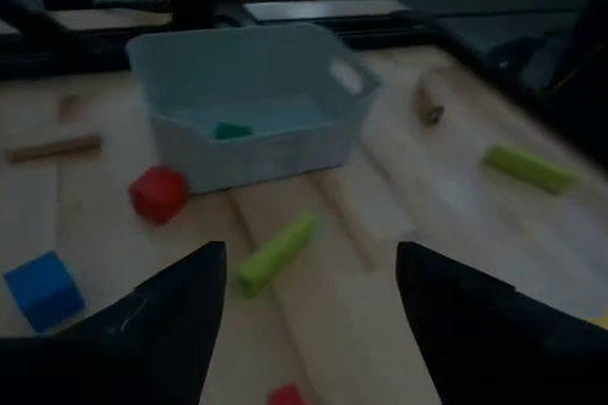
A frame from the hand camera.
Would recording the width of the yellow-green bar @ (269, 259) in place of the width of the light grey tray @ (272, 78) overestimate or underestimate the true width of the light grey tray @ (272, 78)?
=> Underestimate
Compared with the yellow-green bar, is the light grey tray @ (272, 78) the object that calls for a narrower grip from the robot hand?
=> No
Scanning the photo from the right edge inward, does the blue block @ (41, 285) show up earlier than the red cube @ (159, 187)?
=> No
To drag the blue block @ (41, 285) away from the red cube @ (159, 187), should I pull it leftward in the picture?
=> Yes
